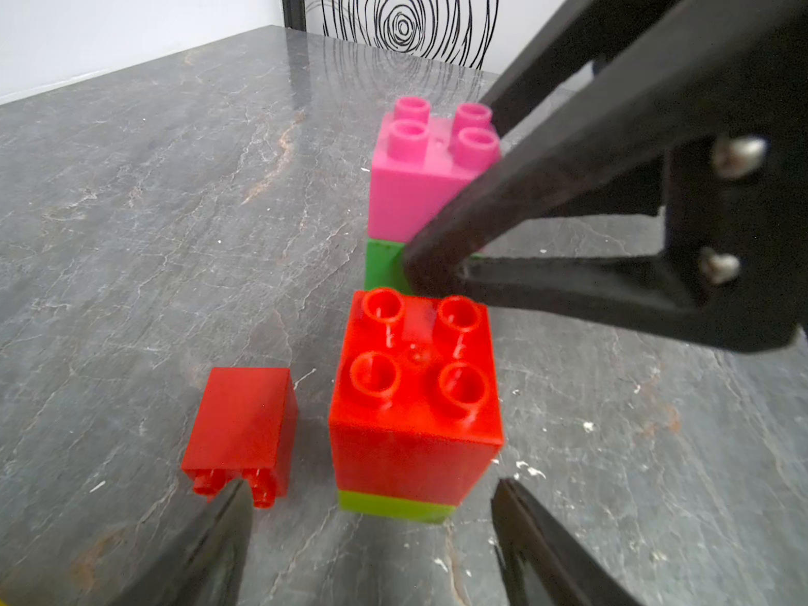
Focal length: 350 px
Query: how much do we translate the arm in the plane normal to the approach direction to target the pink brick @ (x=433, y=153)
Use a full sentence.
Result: The alignment correction needed for the pink brick @ (x=433, y=153) in the gripper's frame is 1.4 cm right and 8.2 cm up.
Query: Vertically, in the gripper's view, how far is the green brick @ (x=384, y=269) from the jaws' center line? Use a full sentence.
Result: The gripper's vertical error to the green brick @ (x=384, y=269), expressed in its own frame, is 5.4 cm up.
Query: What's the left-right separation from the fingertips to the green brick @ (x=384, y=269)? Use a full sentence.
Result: In the left-right direction, the green brick @ (x=384, y=269) is displaced from the claw by 0.3 cm right.
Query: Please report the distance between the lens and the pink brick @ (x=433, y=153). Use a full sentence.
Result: The distance between the lens and the pink brick @ (x=433, y=153) is 8.4 cm.
